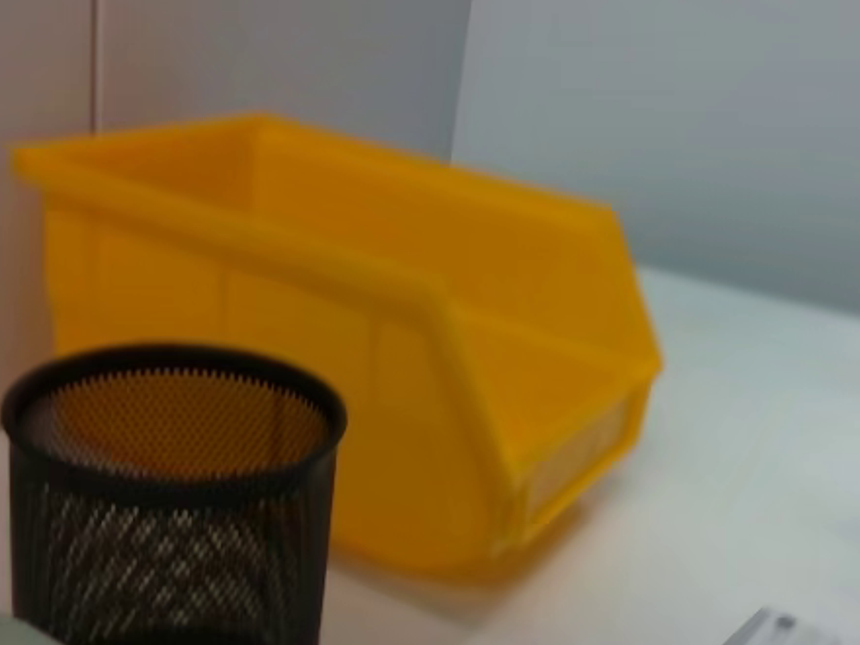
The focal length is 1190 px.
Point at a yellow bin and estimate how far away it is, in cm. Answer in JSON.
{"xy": [290, 280], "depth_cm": 40.1}
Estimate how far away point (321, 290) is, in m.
0.40
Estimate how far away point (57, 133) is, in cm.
47.3
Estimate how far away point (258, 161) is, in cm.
54.6
